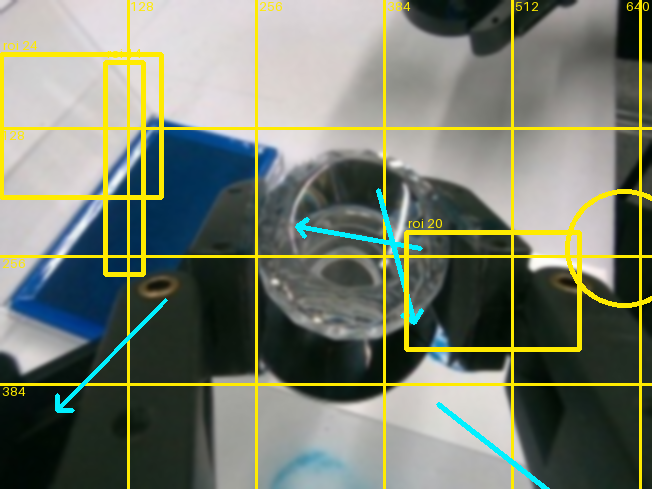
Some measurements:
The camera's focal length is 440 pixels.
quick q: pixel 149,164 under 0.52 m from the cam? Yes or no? Yes
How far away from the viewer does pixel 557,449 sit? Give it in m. 0.064 m
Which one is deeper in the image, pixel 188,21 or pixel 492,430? Pixel 188,21
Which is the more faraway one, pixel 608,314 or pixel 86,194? Pixel 86,194
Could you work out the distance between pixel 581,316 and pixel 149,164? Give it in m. 0.237 m
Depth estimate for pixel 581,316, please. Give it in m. 0.067 m
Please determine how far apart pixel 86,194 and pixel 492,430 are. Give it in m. 0.249 m
